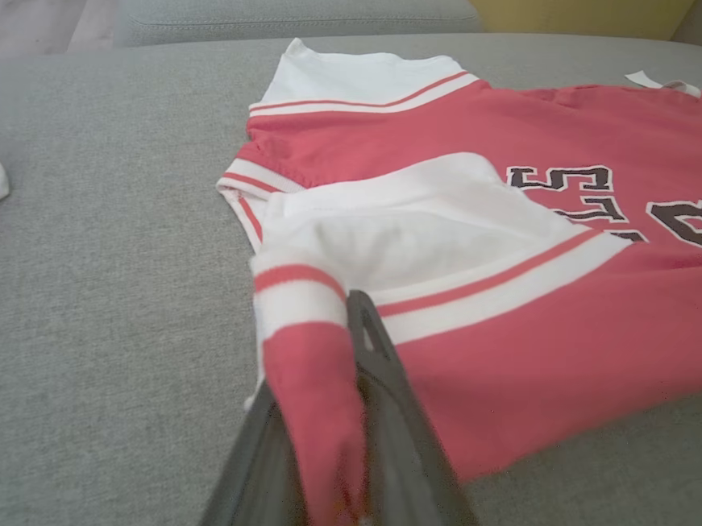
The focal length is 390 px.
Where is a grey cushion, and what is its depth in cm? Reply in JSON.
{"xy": [206, 0], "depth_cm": 50.0}
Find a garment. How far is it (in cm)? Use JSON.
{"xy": [571, 326], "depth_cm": 13.3}
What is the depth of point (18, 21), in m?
1.293
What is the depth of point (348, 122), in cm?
23.4
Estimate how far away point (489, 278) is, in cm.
14.3
